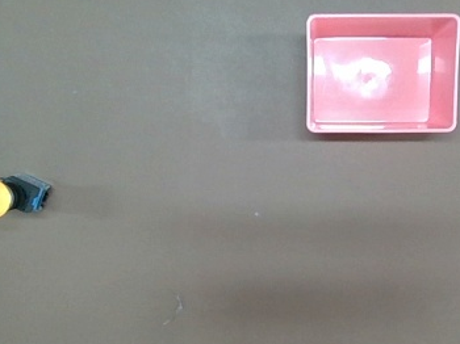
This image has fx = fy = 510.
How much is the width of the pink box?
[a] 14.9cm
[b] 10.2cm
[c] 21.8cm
[a] 14.9cm

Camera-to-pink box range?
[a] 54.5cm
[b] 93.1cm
[a] 54.5cm

